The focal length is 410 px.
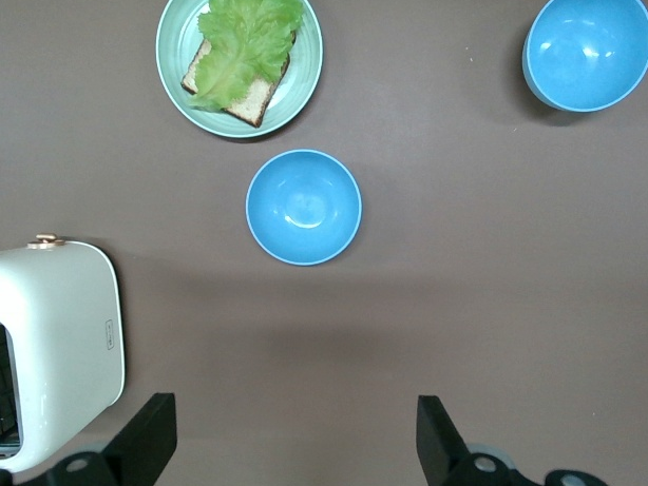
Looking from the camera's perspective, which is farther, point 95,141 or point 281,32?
point 95,141

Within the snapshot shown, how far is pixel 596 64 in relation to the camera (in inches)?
19.02

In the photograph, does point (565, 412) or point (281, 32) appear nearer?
point (281, 32)

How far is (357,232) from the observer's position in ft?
1.739

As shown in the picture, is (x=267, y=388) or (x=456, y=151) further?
(x=267, y=388)

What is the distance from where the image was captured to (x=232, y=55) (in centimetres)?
47.7

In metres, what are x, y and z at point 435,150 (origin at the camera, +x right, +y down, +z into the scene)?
(0.140, -0.116, 0.514)

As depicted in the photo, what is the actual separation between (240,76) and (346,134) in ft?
0.475

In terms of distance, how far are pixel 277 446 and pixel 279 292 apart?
0.731ft

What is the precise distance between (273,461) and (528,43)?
61.8cm

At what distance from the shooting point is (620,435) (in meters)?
0.547

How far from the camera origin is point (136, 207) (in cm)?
53.7

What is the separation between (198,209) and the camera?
53.4 centimetres

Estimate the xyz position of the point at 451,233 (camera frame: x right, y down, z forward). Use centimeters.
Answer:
(16.3, -1.2, 52.5)

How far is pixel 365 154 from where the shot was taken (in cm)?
51.8

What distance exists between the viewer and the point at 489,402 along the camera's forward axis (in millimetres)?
549

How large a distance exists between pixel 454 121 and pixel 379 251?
18.7 centimetres

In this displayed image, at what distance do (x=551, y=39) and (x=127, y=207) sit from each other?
0.566m

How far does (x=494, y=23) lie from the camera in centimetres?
49.4

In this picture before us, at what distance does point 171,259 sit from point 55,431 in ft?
0.747

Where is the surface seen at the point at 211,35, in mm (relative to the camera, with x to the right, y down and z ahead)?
(-127, -235, 464)
